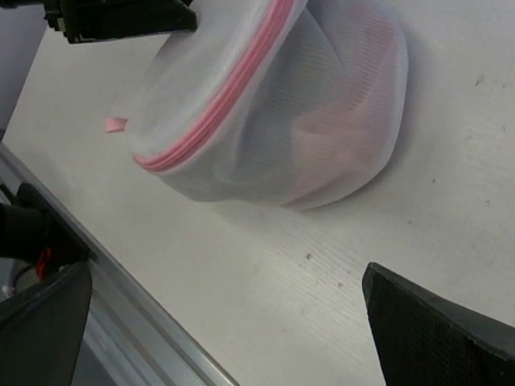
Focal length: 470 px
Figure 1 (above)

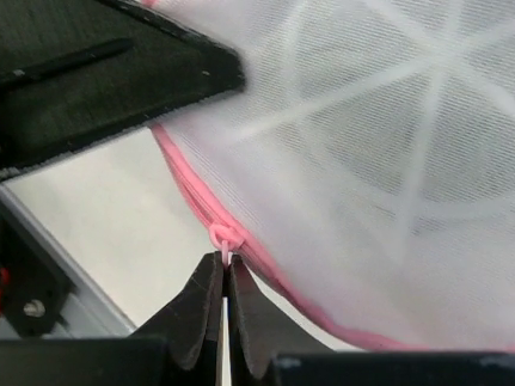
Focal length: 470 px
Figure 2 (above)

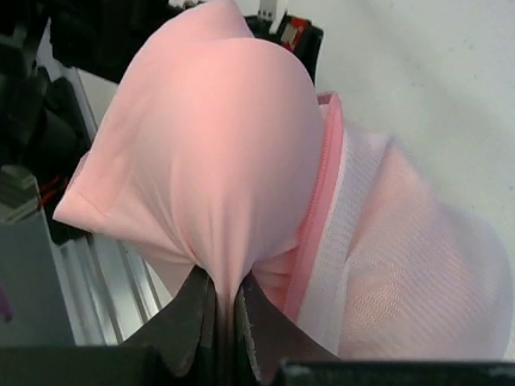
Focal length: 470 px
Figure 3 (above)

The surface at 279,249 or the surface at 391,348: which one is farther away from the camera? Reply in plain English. The more distant is the surface at 391,348.
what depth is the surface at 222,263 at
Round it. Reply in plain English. That's 0.11 m.
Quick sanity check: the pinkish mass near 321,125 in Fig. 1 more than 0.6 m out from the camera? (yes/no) no
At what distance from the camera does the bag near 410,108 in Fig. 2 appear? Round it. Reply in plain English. Looks like 0.13 m.
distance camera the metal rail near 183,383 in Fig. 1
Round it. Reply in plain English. That's 0.39 m.
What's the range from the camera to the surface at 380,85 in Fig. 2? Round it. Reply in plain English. Roughly 0.13 m.
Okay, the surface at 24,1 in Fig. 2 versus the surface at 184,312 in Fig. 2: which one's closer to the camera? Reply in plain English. It's the surface at 184,312 in Fig. 2.
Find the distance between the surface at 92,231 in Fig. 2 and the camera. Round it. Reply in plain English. Close to 0.34 m.
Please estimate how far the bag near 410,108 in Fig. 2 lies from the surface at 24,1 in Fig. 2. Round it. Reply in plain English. I get 0.11 m.
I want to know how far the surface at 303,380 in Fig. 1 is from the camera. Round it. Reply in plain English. I'd estimate 0.33 m.
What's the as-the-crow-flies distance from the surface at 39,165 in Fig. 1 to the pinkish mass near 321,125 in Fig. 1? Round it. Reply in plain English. It's about 0.49 m.
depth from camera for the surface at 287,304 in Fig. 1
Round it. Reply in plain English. That's 0.35 m.
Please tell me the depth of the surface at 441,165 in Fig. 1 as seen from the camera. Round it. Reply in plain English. Estimated at 0.30 m.
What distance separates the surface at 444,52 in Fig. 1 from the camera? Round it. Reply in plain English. The surface at 444,52 in Fig. 1 sits about 0.31 m away.
